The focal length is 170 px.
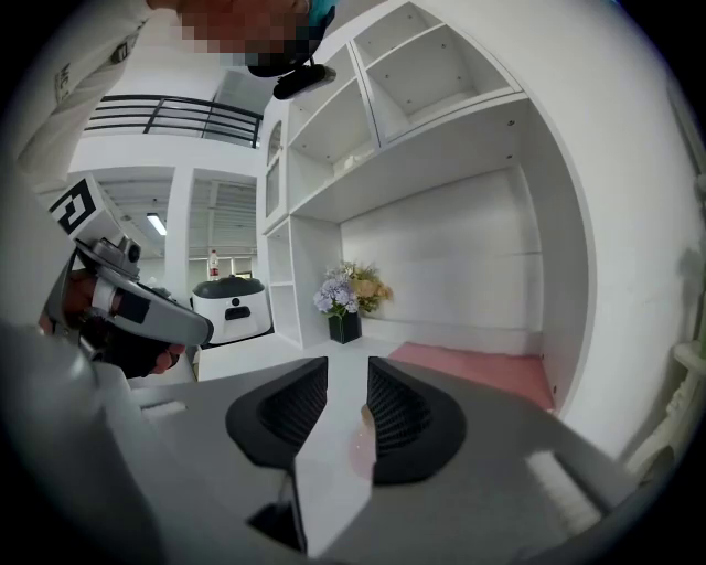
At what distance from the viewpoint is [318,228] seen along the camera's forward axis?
2.142ft

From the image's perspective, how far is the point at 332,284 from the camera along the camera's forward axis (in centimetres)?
51.4

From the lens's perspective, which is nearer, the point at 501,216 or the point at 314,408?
the point at 314,408

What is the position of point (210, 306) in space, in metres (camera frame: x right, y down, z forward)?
(-0.876, 0.168, 0.837)

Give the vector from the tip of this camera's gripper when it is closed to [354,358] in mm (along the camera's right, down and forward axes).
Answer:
(14, 190, 375)

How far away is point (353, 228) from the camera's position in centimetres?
68.6

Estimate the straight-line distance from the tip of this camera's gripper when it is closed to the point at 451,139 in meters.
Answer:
0.400

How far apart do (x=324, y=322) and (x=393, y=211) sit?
494 millimetres

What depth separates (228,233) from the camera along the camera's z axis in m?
3.456

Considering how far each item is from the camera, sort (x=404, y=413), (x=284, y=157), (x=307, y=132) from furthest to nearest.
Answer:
1. (x=284, y=157)
2. (x=307, y=132)
3. (x=404, y=413)

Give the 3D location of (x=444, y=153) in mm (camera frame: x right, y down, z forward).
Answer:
(198, -271, 284)

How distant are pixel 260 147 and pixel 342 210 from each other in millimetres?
2035

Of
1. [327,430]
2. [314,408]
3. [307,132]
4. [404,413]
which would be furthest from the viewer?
[307,132]

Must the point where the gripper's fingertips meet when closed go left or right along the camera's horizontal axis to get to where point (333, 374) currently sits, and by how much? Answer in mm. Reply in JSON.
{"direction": "left", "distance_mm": 42}

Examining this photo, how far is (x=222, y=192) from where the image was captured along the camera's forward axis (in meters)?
1.938

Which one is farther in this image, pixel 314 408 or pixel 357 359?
pixel 357 359

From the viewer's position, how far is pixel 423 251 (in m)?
0.492

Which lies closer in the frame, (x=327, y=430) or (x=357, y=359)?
(x=327, y=430)

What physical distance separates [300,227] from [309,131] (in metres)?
0.380

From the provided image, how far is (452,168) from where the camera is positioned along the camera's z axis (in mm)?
335

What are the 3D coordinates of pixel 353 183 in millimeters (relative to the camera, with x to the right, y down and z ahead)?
(3, -254, 409)

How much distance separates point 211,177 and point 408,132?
229.5 cm

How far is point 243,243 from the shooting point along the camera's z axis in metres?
4.305

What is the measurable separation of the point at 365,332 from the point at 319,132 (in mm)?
807

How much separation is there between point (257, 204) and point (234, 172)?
528 mm

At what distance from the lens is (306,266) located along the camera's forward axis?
23.86 inches

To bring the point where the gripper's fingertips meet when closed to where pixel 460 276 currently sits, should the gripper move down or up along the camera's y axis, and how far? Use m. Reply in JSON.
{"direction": "up", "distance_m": 0.060}
